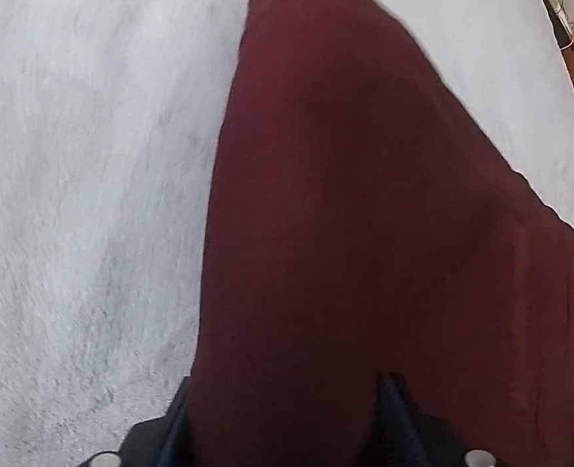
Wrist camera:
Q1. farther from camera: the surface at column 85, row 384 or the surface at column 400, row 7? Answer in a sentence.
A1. Between the surface at column 85, row 384 and the surface at column 400, row 7, the more distant from the lens is the surface at column 400, row 7.

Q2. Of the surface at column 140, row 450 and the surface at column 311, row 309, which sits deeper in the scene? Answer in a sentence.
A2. Measured from the camera, the farther of the surface at column 140, row 450 and the surface at column 311, row 309 is the surface at column 311, row 309.

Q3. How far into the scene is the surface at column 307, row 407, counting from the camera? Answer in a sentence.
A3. The surface at column 307, row 407 is at a depth of 98mm.

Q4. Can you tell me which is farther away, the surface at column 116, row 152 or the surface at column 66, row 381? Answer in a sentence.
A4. Given the surface at column 116, row 152 and the surface at column 66, row 381, the farther one from the lens is the surface at column 116, row 152.

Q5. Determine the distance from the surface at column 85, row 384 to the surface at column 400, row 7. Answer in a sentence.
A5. The surface at column 85, row 384 and the surface at column 400, row 7 are 341mm apart.

